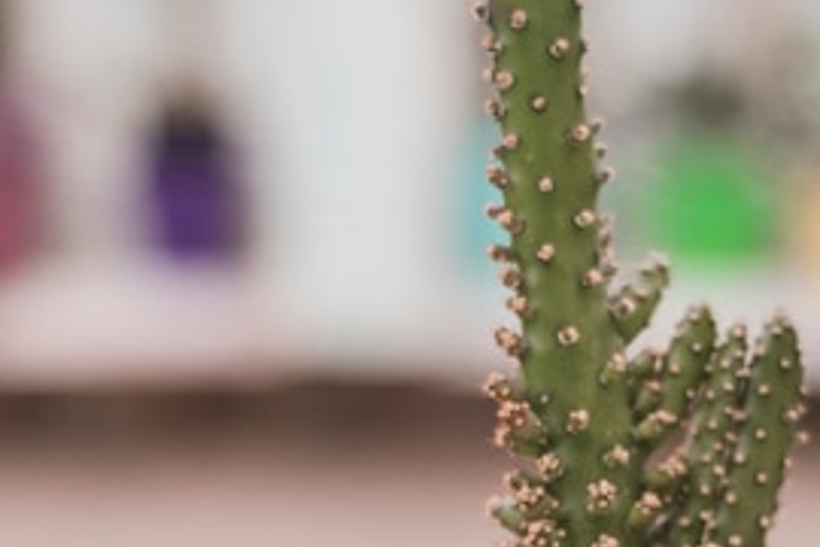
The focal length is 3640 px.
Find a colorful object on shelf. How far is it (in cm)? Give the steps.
Pixel: (192, 183)
Edge pixels: (180, 95), (205, 259)
Size in the image = √((205 - 180)² + (259 - 95)²) = 166 px
Physical size ≈ 11.2 cm
Distance = focal length × physical size / size in the image = 3640 × 11.2 / 166 = 245.6 cm
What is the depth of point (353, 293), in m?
2.387
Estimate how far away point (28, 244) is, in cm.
250.9
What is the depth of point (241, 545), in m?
2.628
